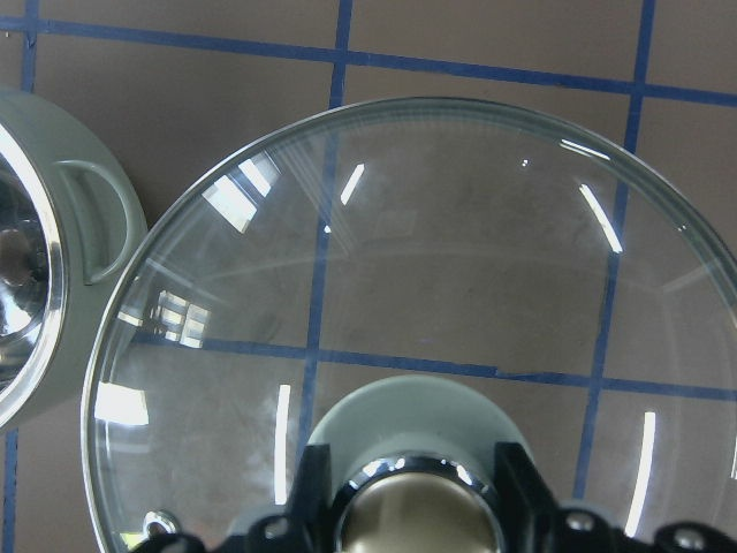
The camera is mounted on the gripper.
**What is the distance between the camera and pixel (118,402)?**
About 20.6 centimetres.

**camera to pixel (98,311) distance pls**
About 32.3 centimetres.

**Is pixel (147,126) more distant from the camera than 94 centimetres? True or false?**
False.

